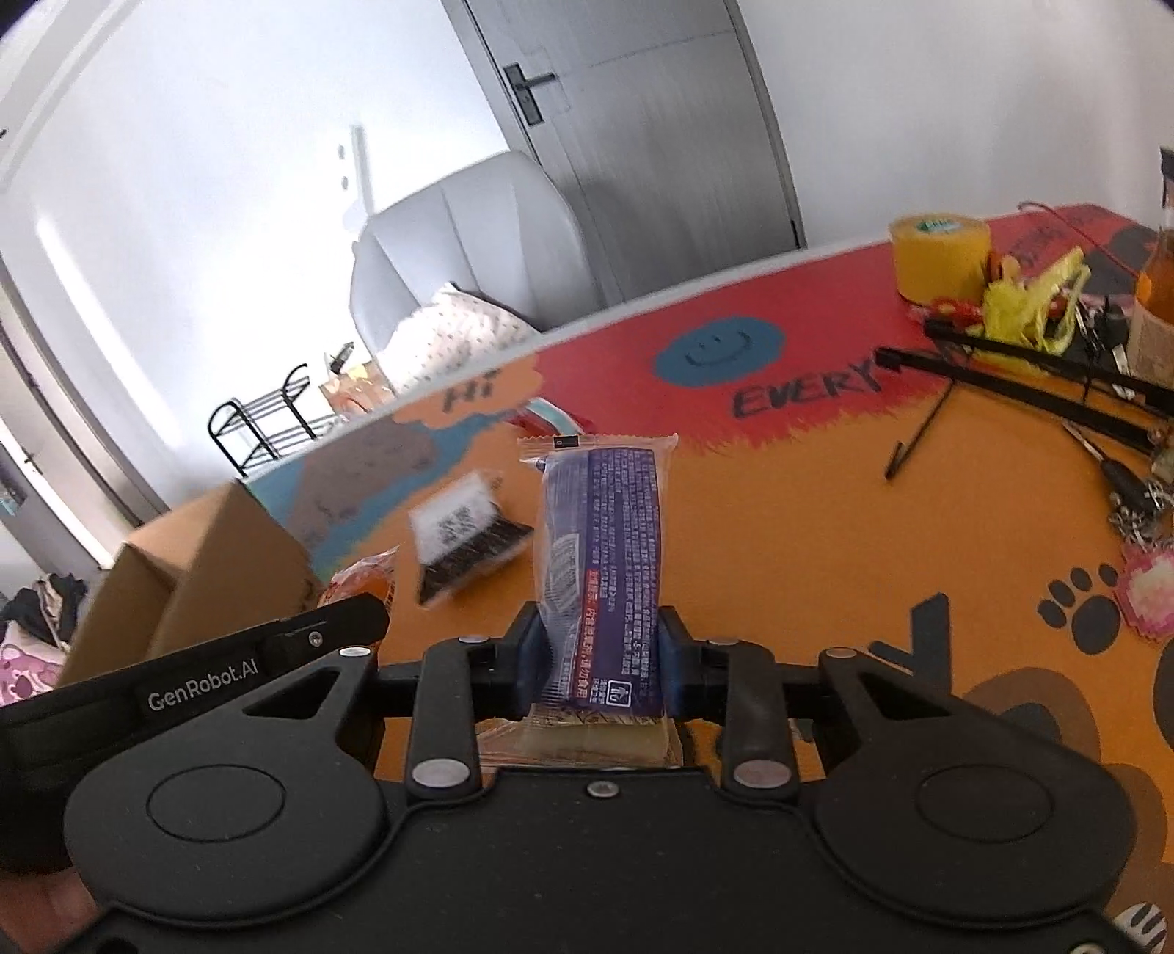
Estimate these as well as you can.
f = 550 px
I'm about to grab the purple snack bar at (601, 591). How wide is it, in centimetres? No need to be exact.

Something like 3cm.

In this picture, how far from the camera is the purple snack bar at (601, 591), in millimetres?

Maybe 127mm.

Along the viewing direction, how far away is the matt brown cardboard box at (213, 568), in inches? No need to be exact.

The matt brown cardboard box at (213, 568) sits about 9in away.

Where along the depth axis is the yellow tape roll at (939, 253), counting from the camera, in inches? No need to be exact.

Roughly 11in from the viewpoint.

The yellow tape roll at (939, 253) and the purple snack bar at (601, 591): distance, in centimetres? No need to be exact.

Around 33cm.

